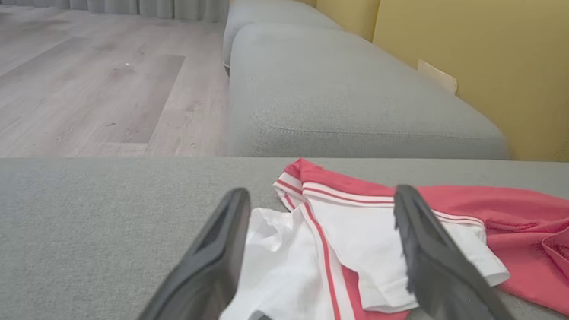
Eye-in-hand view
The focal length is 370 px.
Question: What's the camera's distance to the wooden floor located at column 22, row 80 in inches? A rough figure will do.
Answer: The wooden floor located at column 22, row 80 sits about 66 inches away.

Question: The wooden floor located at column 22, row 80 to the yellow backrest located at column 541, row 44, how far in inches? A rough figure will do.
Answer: Roughly 75 inches in a straight line.

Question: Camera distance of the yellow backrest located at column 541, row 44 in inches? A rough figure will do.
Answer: That's 28 inches.

